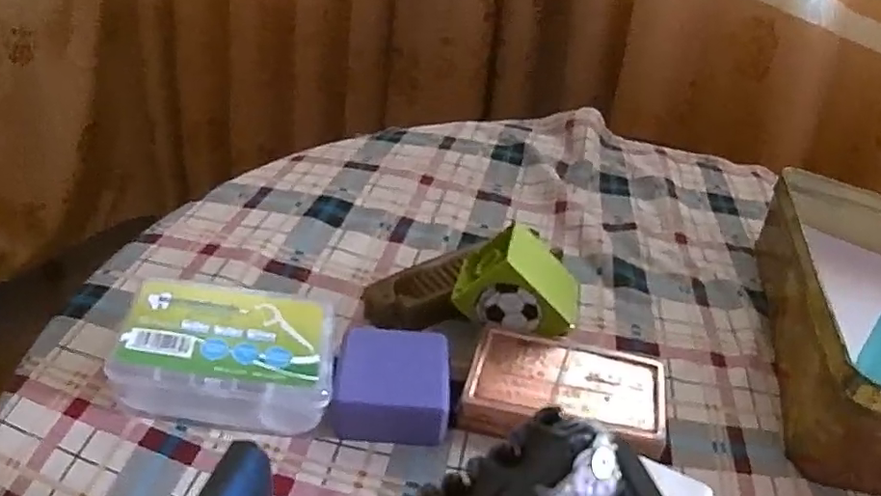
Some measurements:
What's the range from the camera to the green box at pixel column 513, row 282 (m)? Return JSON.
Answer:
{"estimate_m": 0.217}
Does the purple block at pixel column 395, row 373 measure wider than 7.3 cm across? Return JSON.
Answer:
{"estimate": false}
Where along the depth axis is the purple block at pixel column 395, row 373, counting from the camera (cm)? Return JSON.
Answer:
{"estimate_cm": 20.1}
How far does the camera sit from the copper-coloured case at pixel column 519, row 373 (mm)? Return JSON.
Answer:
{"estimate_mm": 209}
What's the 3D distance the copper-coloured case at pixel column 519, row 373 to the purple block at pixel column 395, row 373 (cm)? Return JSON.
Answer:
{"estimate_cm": 4.4}
